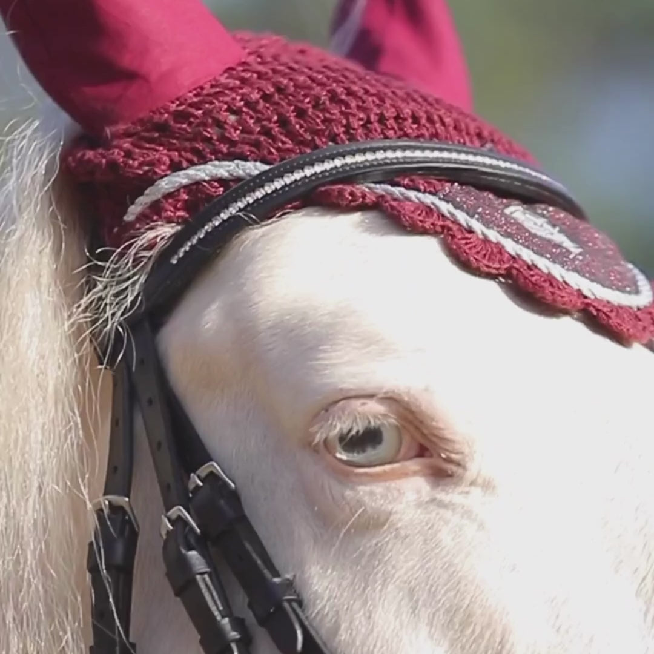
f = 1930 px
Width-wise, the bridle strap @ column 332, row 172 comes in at 0.016 m.
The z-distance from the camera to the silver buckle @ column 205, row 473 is 0.899 m.
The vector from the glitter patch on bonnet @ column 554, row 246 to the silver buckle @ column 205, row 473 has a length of 0.199 m.
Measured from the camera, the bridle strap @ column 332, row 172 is 0.923 m away.
